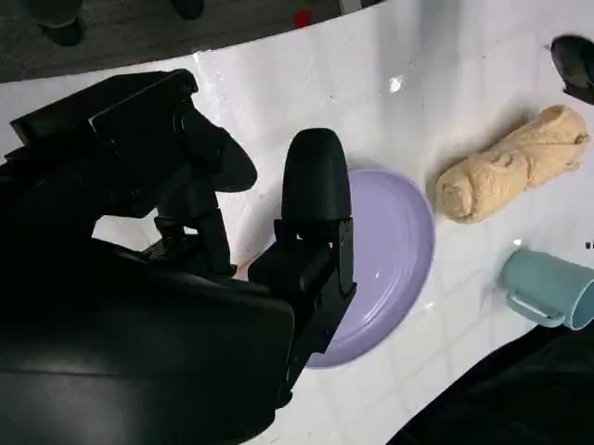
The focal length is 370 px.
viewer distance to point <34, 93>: 20.7 centimeters
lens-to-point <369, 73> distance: 30.4 centimeters
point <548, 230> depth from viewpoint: 51.7 centimeters
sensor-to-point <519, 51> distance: 37.5 centimeters
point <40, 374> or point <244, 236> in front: Point <40, 374>
